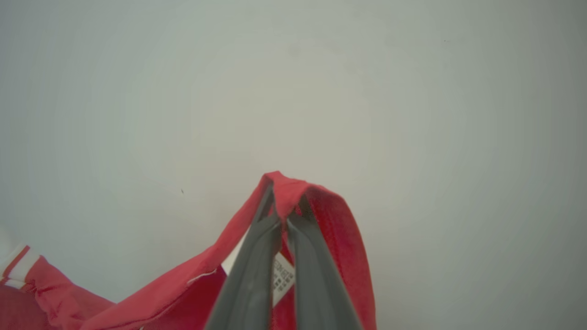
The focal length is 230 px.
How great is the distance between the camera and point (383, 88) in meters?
0.31

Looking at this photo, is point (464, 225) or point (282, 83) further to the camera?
point (282, 83)

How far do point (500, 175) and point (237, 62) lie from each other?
419 millimetres

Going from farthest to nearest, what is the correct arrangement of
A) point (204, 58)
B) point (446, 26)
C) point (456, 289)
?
point (204, 58) → point (456, 289) → point (446, 26)

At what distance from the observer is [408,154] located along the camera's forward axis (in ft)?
0.95

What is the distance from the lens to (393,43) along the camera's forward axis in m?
0.30

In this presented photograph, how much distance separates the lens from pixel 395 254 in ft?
1.09

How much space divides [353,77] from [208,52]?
264mm

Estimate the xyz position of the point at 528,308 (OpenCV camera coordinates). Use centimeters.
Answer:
(31.9, 17.3, 29.0)

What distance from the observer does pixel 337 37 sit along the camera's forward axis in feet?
1.06

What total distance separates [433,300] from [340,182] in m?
0.23

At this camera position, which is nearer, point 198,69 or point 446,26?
point 446,26

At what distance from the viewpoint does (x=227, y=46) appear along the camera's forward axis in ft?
1.26

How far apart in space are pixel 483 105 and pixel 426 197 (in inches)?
4.93

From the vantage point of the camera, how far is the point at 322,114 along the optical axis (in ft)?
1.15

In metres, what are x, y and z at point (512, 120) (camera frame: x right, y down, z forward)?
(0.249, -0.071, 0.249)

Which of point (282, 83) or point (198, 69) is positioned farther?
point (198, 69)

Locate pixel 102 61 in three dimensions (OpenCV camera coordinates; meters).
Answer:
(-0.413, -0.260, 0.460)

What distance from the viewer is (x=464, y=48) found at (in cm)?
26.9

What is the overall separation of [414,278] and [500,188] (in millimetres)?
172

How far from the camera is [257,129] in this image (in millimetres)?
401

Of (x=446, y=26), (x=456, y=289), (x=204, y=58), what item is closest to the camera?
(x=446, y=26)

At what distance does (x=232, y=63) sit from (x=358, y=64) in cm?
21.5
